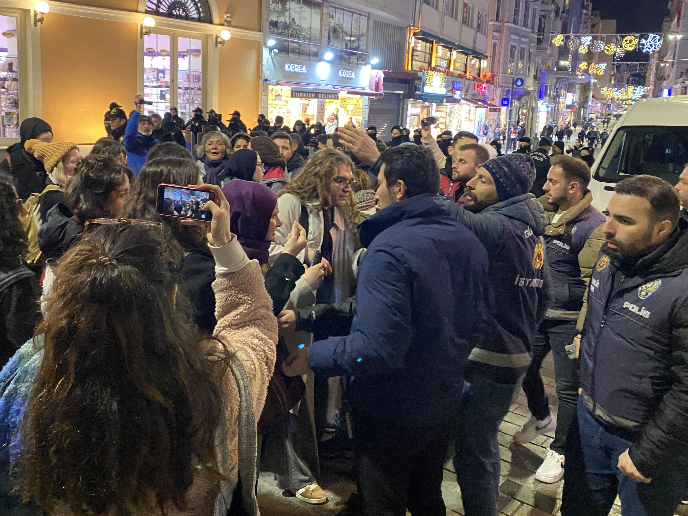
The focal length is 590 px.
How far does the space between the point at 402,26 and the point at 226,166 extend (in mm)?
28537

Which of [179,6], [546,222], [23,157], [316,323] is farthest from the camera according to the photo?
[179,6]

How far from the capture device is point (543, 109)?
204 feet

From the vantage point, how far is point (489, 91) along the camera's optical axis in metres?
45.2

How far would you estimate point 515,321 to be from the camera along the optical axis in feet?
11.0

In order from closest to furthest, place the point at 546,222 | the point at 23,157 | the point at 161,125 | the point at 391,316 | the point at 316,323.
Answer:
the point at 391,316, the point at 316,323, the point at 546,222, the point at 23,157, the point at 161,125

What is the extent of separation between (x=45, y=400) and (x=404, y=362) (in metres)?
1.54

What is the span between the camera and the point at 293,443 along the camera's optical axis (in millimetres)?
3666

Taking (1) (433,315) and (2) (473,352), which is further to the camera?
(2) (473,352)

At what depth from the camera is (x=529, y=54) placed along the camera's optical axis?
50.6 meters

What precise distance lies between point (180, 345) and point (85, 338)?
21cm

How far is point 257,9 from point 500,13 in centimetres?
3135

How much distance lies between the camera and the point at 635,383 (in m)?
2.64

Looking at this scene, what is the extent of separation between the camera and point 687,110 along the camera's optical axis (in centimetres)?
800

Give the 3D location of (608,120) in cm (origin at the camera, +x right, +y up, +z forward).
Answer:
(2733, 1426, 6213)

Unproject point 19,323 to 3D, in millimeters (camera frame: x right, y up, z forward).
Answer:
(-1441, -290, 2610)

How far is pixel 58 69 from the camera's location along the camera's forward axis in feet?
48.5

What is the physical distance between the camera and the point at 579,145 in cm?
1751

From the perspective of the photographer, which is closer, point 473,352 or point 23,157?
point 473,352

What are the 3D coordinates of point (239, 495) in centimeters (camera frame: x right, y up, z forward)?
(-29, -65, 163)

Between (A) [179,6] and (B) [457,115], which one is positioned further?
(B) [457,115]

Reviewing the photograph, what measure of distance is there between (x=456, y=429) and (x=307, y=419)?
105 centimetres

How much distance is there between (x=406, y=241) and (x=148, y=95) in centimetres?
1685
